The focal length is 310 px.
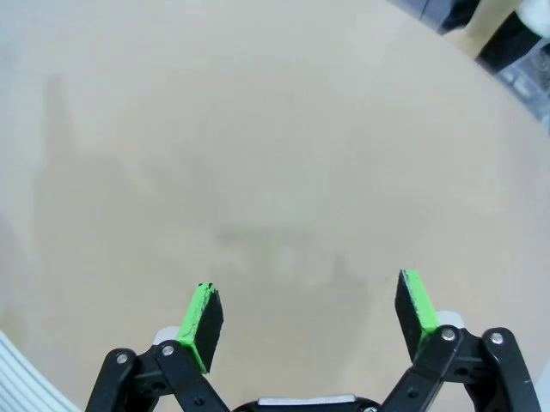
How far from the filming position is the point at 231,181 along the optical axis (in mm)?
276

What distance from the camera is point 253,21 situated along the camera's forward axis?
1.067ft

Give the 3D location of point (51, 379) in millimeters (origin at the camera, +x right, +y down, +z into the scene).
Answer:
(-225, 166, 216)

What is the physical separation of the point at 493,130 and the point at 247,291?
0.356m

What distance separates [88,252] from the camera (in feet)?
0.824

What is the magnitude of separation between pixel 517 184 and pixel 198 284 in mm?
385

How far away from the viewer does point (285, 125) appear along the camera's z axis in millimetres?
293

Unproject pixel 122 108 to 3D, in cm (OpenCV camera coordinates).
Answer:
(-16.5, -10.9, 28.6)

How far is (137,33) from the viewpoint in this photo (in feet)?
1.017

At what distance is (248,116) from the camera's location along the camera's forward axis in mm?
293

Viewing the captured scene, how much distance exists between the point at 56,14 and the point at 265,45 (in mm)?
344

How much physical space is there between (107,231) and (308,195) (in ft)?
0.619

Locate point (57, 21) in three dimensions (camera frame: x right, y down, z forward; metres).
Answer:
(-0.328, -0.281, 0.310)

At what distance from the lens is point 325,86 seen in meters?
0.308

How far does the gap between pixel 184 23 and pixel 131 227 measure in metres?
0.251

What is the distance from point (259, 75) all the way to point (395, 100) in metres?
0.151

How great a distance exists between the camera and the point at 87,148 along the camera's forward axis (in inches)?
10.76

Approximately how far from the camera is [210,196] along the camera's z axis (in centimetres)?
27.1
